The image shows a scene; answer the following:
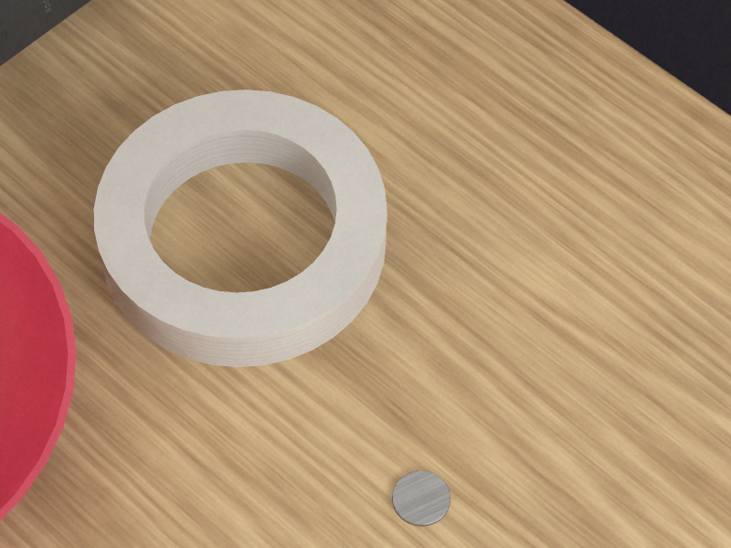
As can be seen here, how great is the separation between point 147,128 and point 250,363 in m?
0.108

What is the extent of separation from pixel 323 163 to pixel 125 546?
0.171 m

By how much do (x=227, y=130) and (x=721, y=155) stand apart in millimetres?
206

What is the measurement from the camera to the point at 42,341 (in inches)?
26.99

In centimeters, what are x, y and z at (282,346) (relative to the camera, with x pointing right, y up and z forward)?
(-3.2, -2.8, 70.2)

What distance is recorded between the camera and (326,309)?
0.696m

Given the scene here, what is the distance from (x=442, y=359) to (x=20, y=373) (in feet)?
0.533

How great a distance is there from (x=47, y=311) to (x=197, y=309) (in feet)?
0.185

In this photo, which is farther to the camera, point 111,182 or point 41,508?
point 111,182

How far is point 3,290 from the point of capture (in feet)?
2.301

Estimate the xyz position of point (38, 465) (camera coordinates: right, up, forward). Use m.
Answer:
(-0.115, -0.068, 0.642)

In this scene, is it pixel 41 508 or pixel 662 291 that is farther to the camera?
pixel 662 291

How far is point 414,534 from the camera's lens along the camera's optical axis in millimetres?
676

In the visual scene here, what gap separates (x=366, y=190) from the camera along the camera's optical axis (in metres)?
0.724

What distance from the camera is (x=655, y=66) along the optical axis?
0.785 m

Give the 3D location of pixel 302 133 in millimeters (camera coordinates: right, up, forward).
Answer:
(-25, 57, 737)

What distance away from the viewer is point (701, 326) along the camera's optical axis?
72.1 centimetres

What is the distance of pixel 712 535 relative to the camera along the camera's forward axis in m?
0.676

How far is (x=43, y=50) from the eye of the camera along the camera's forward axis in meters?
0.787

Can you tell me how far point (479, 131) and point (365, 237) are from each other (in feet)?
0.283

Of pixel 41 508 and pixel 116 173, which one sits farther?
pixel 116 173
